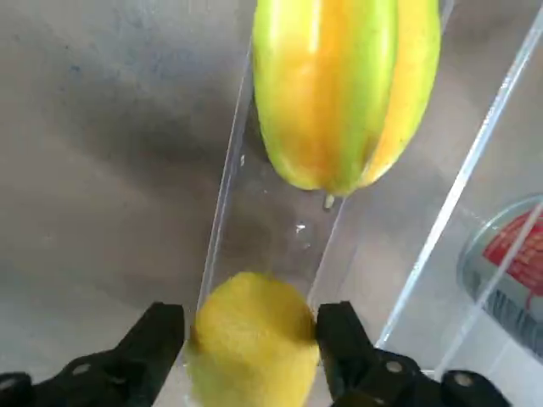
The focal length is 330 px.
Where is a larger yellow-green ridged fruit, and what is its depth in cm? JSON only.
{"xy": [344, 84], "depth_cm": 10.7}
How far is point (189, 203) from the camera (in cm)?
17.9
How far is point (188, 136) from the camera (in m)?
0.16
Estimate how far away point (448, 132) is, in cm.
18.9
